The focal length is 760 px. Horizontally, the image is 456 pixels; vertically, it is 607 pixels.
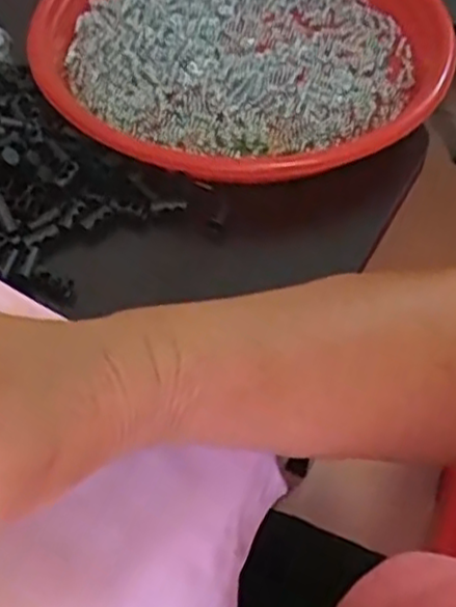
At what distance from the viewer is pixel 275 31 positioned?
463 mm

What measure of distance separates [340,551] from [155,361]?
33.9cm

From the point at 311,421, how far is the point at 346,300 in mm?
53

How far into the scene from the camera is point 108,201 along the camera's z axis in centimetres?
38.2

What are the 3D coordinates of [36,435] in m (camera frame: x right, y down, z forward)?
(-0.051, 0.035, 0.204)

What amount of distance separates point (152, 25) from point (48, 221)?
159 millimetres

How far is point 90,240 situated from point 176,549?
0.525 ft

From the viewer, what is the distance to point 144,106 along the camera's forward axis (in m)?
0.42

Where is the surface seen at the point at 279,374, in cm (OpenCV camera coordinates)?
(1.8, 2.4, 26.3)

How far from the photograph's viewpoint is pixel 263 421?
0.872 ft

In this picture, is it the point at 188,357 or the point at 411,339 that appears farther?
the point at 411,339

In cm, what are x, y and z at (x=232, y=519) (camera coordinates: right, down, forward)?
(0.2, 8.4, 29.5)

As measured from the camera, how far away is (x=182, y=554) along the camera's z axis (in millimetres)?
278

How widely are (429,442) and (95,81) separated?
0.27 m

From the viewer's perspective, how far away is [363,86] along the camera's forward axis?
43.3cm

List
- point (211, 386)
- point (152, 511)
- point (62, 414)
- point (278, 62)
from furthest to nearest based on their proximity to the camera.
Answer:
point (278, 62) → point (152, 511) → point (211, 386) → point (62, 414)

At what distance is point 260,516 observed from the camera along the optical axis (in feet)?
1.04

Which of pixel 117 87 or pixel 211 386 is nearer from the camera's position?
pixel 211 386

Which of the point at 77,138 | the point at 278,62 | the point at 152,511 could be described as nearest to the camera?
the point at 152,511

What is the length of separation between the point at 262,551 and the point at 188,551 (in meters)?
0.26

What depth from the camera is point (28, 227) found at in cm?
36.6

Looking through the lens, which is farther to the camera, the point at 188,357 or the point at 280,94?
the point at 280,94

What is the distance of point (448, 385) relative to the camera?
0.29 meters
